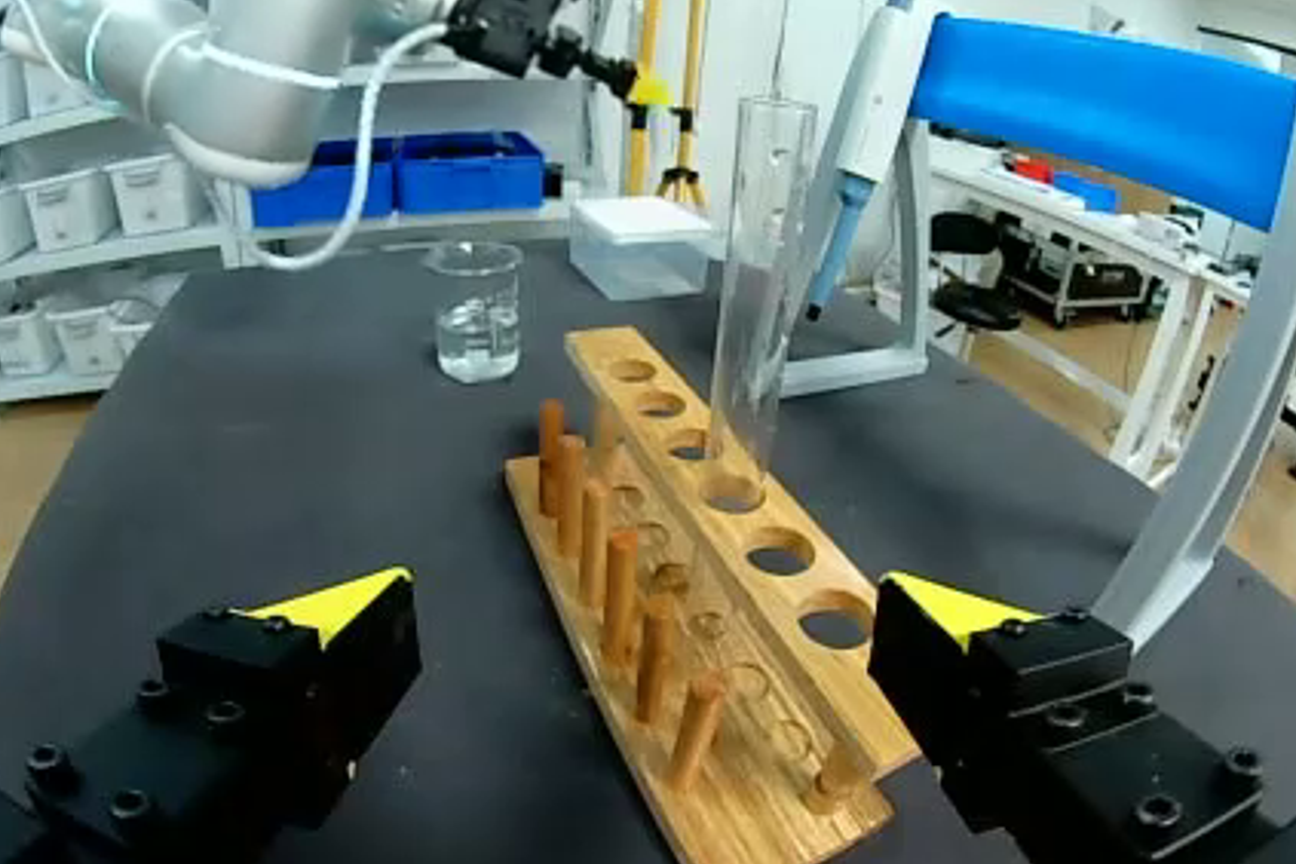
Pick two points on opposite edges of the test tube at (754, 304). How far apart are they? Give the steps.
Actual size ≈ 2.3 cm
Edge pixels: (720, 301), (799, 309)
Size in pixels = √((799 − 720)² + (309 − 301)²) = 79 px
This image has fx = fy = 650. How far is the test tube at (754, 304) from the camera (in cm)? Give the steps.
Depth = focal length × actual size ÷ size in pixels = 650 × 2.3 ÷ 79 = 18.9 cm
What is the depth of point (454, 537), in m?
0.297
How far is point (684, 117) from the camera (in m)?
1.983
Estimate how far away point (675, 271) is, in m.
0.597
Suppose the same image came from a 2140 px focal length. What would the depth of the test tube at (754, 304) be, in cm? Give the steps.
Depth = focal length × actual size ÷ size in pixels = 2140 × 2.3 ÷ 79 = 62.3 cm
